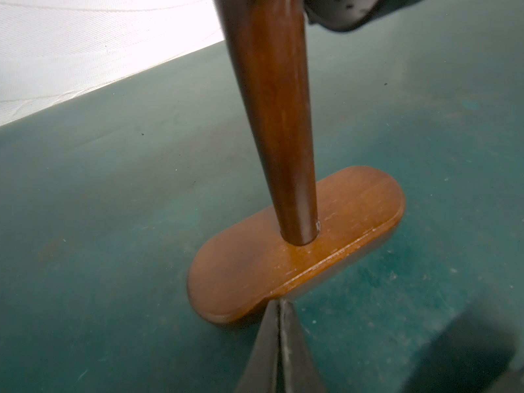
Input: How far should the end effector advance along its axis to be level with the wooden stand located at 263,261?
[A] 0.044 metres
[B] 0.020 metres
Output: B
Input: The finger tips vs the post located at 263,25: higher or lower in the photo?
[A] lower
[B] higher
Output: A
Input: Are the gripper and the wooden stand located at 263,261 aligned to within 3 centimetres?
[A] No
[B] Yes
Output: B
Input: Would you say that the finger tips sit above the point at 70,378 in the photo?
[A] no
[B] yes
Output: B
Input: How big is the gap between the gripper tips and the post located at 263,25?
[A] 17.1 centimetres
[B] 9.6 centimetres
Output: B
